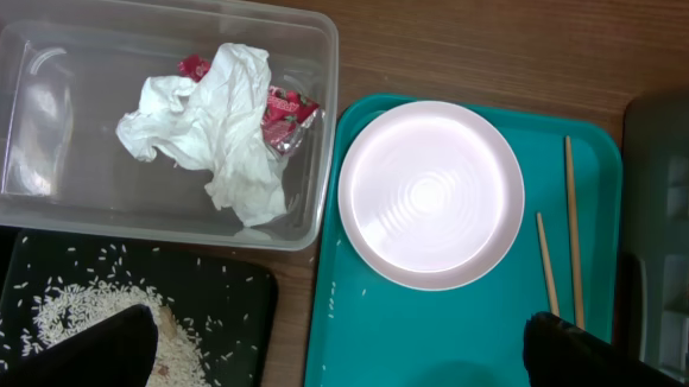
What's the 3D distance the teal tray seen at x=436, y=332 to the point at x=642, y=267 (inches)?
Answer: 8.5
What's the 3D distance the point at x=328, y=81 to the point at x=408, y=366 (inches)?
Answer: 11.2
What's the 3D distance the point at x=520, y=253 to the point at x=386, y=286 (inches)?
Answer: 5.7
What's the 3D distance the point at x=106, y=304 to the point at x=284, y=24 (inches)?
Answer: 12.1
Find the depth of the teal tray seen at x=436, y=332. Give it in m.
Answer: 0.391
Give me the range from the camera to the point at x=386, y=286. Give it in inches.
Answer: 15.4
